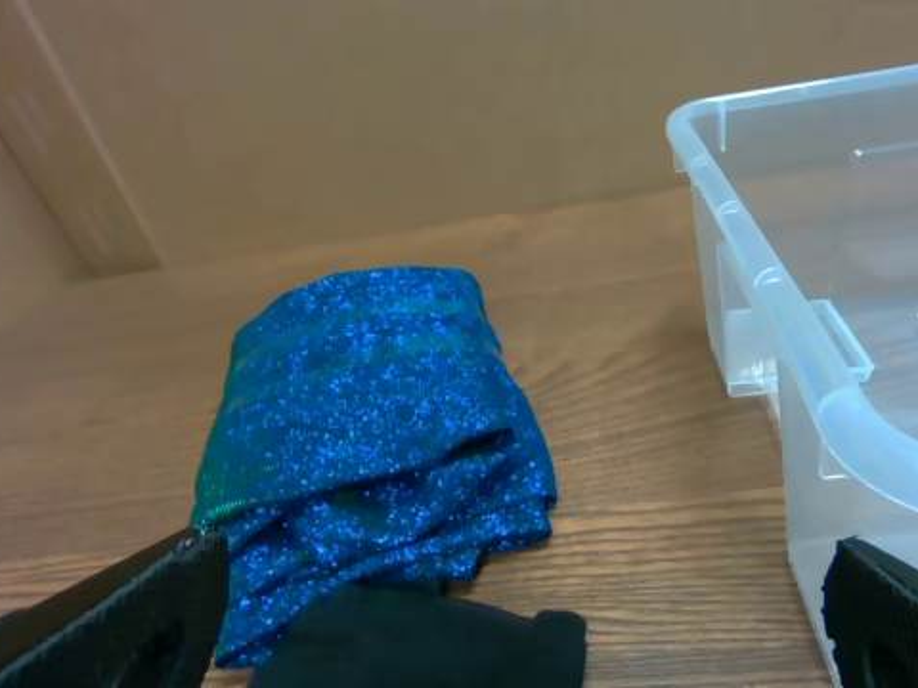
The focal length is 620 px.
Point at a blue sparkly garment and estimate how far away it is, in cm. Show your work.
Location: (379, 478)
Edge pixels: (194, 510), (513, 381)
Apparent span = √((513 − 194)² + (510 − 381)²) = 344 px
True span ≈ 16.0 cm
Depth = focal length × true span / apparent span = 620 × 16.0 / 344 = 28.8 cm
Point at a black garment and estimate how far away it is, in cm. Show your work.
Location: (375, 637)
Edge pixels: (287, 636), (584, 636)
Apparent span = 584 − 287 = 297 px
True span ≈ 11.1 cm
Depth = focal length × true span / apparent span = 620 × 11.1 / 297 = 23.2 cm
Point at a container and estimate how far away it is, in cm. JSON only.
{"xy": [915, 190], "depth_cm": 33.6}
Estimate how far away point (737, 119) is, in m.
0.321
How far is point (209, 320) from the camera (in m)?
0.526
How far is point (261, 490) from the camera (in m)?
0.268
